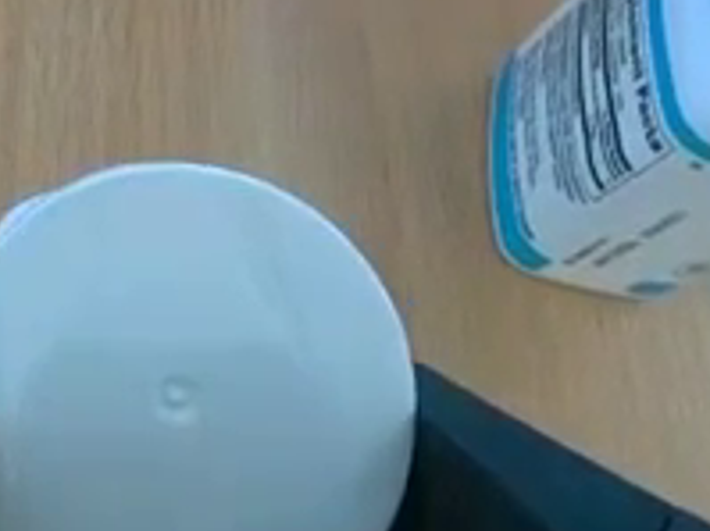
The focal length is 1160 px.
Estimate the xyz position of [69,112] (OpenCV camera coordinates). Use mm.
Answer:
(-54, -29, 213)

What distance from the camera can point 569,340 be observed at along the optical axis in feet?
0.777

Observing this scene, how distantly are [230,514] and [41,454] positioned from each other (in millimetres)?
17

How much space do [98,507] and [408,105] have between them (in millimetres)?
160

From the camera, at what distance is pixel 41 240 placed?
9.6 cm

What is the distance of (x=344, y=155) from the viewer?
23.3 centimetres

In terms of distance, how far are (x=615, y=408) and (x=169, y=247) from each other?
0.501 feet

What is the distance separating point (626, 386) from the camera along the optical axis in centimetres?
23.8

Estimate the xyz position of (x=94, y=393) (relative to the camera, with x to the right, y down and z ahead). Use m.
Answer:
(-0.022, 0.011, 0.096)

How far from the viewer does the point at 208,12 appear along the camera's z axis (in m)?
0.232

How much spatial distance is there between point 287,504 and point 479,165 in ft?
0.499

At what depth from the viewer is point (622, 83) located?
0.661 feet

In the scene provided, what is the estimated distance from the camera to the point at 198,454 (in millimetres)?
98

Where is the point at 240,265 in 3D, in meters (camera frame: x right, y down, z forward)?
(-0.010, 0.000, 0.100)

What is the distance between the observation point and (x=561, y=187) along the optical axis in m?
0.217

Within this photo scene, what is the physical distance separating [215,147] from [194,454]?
0.431 ft

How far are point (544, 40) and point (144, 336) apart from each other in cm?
15.1

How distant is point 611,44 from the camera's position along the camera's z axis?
0.206 m
